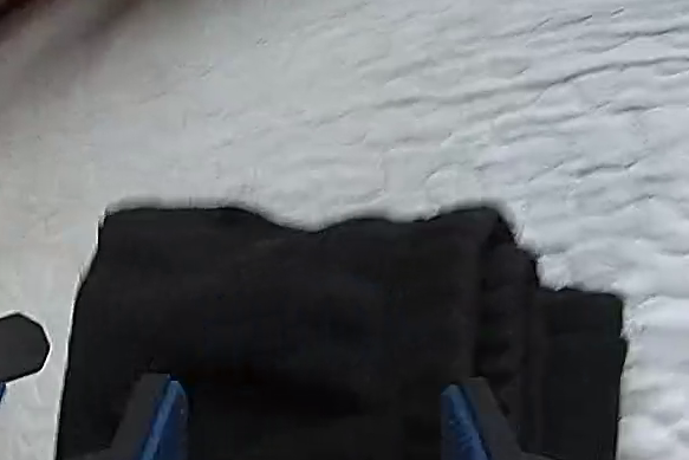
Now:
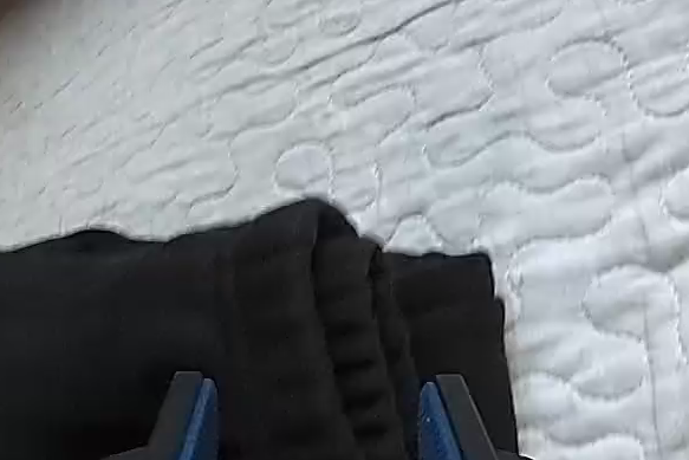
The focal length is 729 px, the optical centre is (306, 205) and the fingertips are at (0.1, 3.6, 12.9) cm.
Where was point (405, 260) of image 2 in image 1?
[545, 290]
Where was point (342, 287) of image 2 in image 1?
[503, 281]
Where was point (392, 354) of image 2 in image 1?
[527, 355]
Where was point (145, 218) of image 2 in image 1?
[288, 206]
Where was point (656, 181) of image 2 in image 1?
out of view
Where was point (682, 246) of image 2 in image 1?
out of view
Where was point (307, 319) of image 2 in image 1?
[466, 305]
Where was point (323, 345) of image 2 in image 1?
[474, 329]
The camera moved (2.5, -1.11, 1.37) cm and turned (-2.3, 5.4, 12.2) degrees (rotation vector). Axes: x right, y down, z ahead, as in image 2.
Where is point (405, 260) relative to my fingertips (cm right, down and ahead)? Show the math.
Same point in image 1: (545, 290)
Lens distortion: too large to triangulate
Depth by eye ≈ 17.1 cm
Right of the camera = (x - centre x) · depth / focal length = (405 - 306) · 17.1 / 729 = 2.3 cm
Down from the camera = (y - centre y) · depth / focal length = (260 - 205) · 17.1 / 729 = 1.3 cm
From the fingertips = (right, down, depth) - fingertips = (2.3, 1.3, 17.1) - (0.1, 3.6, 12.9) = (2.2, -2.3, 4.2) cm
If I closed now, would that point be between the fingertips? no
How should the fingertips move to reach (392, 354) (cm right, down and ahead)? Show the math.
Same point in image 1: (527, 355)
Lens distortion: too large to triangulate
Depth by eye ≈ 15.7 cm
Right of the camera = (x - centre x) · depth / focal length = (392 - 306) · 15.7 / 729 = 1.9 cm
Down from the camera = (y - centre y) · depth / focal length = (354 - 205) · 15.7 / 729 = 3.2 cm
From the fingertips = (right, down, depth) - fingertips = (1.9, 3.2, 15.7) - (0.1, 3.6, 12.9) = (1.8, -0.4, 2.8) cm
If I closed now, would that point be between the fingertips? no
